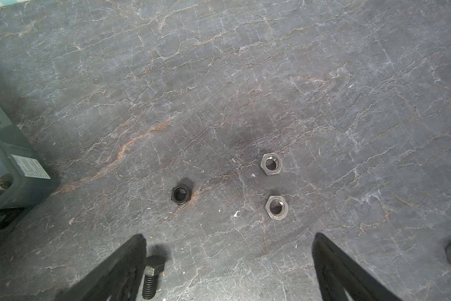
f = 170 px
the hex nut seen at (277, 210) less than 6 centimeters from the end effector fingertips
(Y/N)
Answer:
N
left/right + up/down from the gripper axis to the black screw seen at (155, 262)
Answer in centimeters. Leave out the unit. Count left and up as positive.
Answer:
[7.6, -9.5]
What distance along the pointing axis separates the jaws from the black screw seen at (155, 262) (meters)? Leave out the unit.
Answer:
0.051
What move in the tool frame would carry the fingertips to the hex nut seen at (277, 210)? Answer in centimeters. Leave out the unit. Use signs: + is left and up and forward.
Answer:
[-5.7, -6.3, 8.5]
